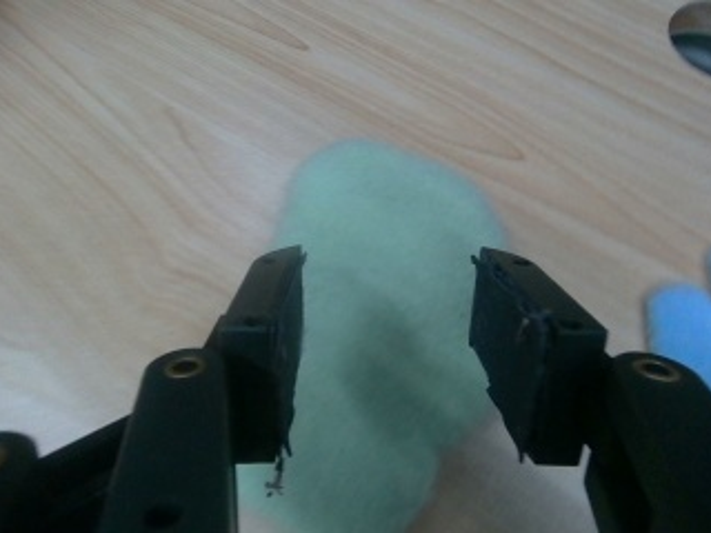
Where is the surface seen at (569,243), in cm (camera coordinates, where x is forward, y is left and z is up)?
(16.2, -7.1, 0.8)

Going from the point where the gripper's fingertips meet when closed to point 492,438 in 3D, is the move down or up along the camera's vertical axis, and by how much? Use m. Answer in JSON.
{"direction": "down", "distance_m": 0.040}

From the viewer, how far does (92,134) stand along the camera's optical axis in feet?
0.593

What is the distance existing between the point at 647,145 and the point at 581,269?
61 mm

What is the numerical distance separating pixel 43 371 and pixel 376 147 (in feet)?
0.435

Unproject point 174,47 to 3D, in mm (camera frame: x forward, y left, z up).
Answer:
(200, 76, 92)

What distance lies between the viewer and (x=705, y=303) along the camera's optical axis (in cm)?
14.7

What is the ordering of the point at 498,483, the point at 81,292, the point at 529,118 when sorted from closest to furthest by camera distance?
the point at 498,483 < the point at 81,292 < the point at 529,118

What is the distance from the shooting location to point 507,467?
0.133 metres

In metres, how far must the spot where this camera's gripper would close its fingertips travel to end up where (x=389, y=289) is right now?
0.041

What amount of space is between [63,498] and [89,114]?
17.1 centimetres

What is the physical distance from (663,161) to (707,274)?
45mm

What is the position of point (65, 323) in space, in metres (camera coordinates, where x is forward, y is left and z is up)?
(0.149, 0.092, -0.018)

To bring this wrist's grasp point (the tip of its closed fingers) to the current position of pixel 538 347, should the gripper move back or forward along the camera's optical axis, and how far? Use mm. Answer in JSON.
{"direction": "back", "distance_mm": 41}

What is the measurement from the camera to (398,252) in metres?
0.160

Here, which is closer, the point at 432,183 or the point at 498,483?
the point at 498,483

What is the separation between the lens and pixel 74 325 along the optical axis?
0.149 metres

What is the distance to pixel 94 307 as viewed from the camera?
0.152m

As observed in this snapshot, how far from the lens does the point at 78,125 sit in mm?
183

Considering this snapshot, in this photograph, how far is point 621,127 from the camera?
18.3cm

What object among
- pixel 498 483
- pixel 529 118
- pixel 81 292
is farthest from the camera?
pixel 529 118

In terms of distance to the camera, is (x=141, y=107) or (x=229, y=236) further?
(x=141, y=107)

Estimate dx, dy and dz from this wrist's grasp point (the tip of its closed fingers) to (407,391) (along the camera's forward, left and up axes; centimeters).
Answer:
(2.5, -0.9, -2.7)

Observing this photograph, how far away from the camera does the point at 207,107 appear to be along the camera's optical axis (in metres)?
0.186

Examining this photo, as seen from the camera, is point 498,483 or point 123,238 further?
point 123,238

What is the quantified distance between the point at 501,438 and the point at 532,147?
104mm

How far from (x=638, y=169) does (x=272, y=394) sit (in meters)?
0.164
